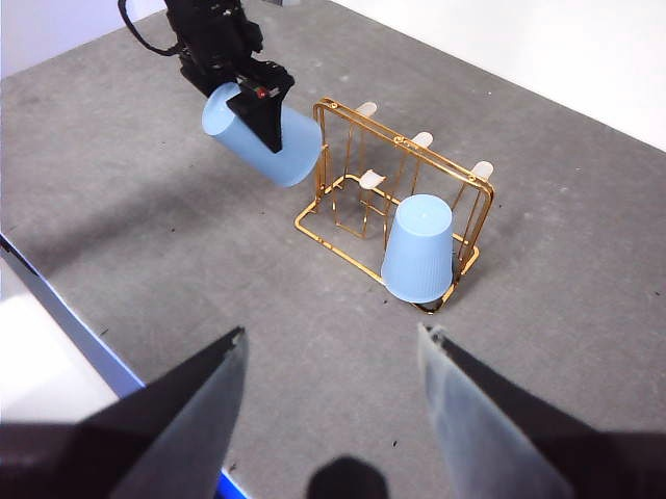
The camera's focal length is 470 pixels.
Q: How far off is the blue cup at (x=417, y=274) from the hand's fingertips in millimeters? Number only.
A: 365
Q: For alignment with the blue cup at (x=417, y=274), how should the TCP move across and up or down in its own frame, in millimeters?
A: right 81, down 131
